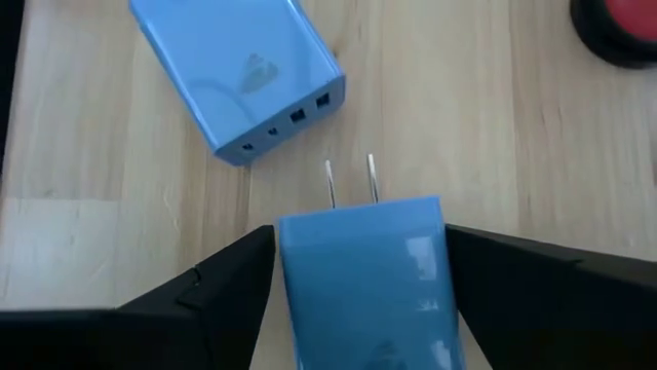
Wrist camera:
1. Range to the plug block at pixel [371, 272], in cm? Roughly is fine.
Roughly 9 cm
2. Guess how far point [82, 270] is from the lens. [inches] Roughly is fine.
Roughly 5 in
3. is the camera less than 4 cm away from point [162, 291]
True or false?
False
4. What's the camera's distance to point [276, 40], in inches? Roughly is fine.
Roughly 4 in
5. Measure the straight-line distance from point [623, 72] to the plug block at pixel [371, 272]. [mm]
Roughly 117 mm
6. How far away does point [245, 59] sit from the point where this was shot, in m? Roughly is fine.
Roughly 0.10 m
